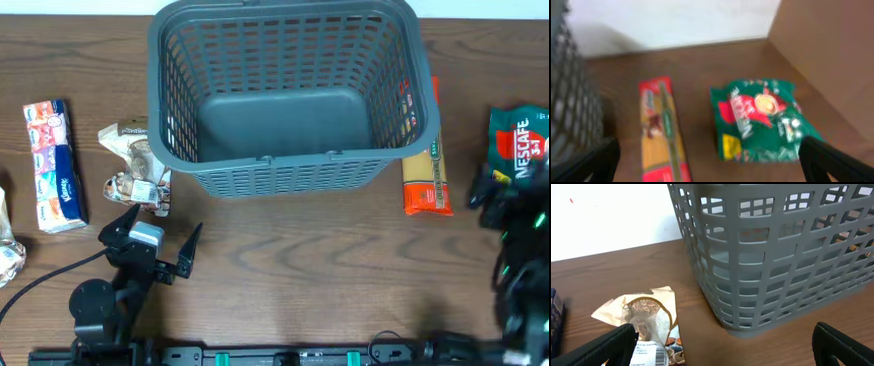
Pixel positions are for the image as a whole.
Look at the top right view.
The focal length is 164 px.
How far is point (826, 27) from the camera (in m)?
0.473
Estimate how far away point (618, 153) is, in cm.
7.0
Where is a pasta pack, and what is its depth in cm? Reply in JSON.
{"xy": [659, 132], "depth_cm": 36.1}
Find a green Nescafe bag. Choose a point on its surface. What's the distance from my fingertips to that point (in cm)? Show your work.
Where the fingertips would meet: at (710, 150), depth ≈ 9.5 cm
Green Nescafe bag: at (758, 119), depth ≈ 35.3 cm
Forward = object depth - fingertip depth = 35.3 - 9.5 = 25.8 cm
Right of the fingertips ≈ 10.2 cm
Down from the fingertips ≈ 2.7 cm
Straight-line distance = √(forward² + right² + down²) = √(25.8² + 10.2² + 2.7²) = 27.9 cm
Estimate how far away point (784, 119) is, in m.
0.355
